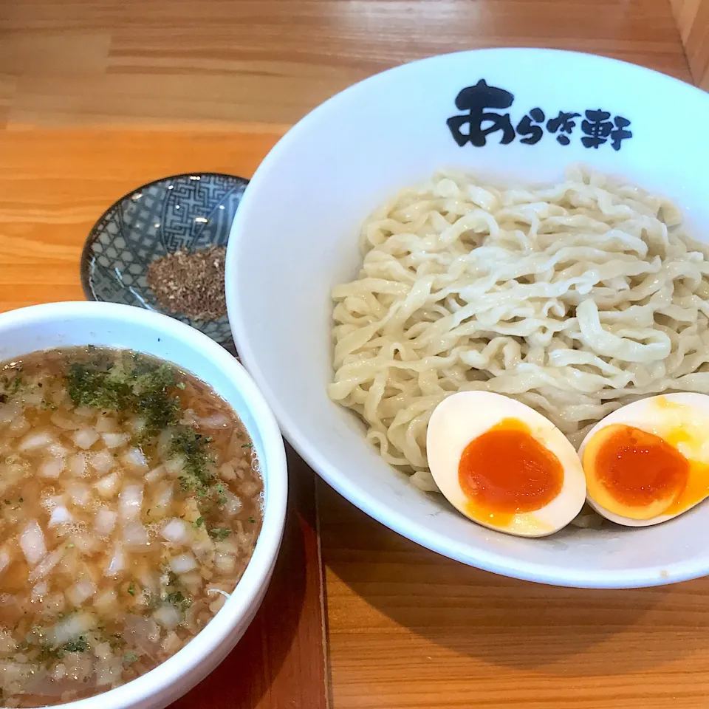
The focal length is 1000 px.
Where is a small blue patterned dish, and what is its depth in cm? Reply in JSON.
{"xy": [159, 236], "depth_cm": 38.9}
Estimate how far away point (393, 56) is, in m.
0.474
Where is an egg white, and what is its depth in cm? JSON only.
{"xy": [476, 422], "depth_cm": 32.8}
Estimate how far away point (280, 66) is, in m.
0.464
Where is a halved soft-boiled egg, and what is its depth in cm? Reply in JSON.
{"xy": [504, 464], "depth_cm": 31.8}
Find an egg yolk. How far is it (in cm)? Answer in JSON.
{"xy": [509, 471], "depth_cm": 31.6}
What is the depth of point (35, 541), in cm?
26.7
